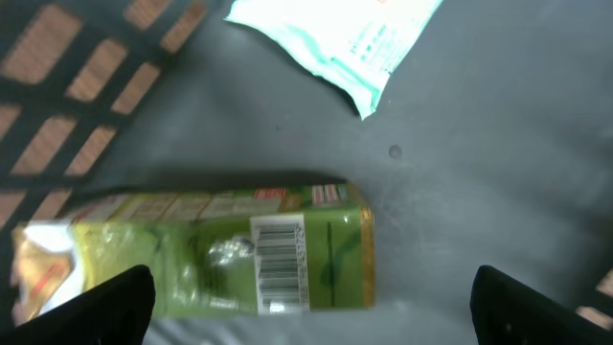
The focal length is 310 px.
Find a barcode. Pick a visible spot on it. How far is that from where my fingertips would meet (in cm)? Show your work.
Where the fingertips would meet: pixel (304, 283), depth ≈ 9.5 cm
Barcode: pixel (278, 230), depth ≈ 11.3 cm
Ahead = object depth - fingertip depth = 11.3 - 9.5 = 1.8 cm
Right of the fingertips ≈ -1.0 cm
Down from the fingertips ≈ -1.3 cm
Straight-line distance = sqrt(ahead^2 + right^2 + down^2) = sqrt(1.8^2 + (-1.0)^2 + (-1.3)^2) = 2.4 cm
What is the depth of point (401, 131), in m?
0.166
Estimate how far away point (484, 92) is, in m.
0.164
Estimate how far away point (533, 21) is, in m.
0.163
